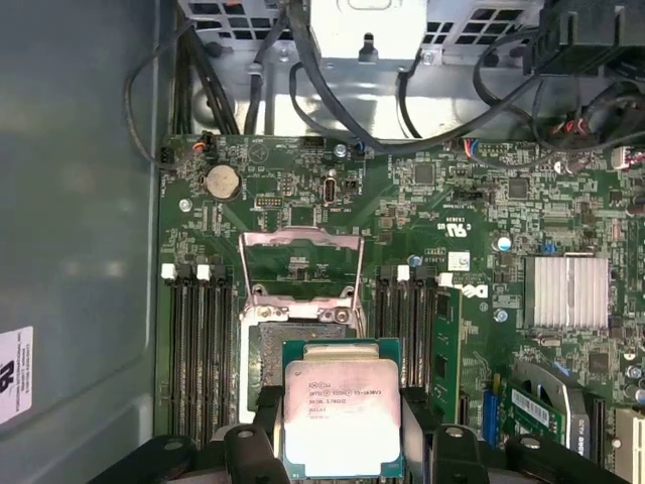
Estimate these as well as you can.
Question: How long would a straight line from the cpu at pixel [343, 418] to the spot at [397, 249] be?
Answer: 121 mm.

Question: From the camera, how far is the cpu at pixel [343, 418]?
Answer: 148 mm.

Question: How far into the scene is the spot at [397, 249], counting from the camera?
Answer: 245 mm.

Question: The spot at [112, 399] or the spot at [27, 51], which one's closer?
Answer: The spot at [27, 51].

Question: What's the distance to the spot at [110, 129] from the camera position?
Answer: 192 mm.

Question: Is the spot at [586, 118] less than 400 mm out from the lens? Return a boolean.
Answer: True

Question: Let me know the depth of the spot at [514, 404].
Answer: 211 mm.

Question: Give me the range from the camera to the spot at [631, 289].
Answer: 243 mm.

